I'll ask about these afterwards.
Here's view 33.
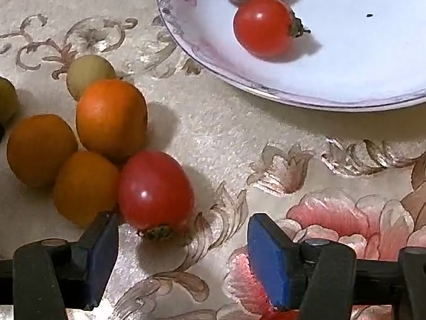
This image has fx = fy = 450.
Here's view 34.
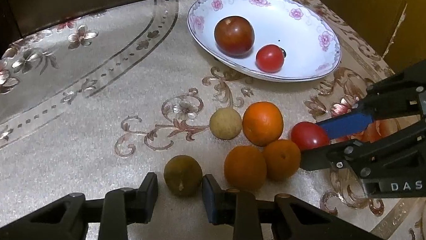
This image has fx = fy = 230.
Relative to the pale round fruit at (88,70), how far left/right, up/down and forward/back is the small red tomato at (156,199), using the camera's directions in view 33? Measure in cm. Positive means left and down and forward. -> -3.5, 5.2, -4.9
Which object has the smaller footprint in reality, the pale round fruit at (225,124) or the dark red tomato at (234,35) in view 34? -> pale round fruit
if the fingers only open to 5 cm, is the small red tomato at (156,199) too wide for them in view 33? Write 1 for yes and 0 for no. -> 0
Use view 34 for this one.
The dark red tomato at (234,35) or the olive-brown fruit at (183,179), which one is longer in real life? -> dark red tomato
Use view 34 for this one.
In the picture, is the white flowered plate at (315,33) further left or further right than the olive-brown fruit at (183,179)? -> right
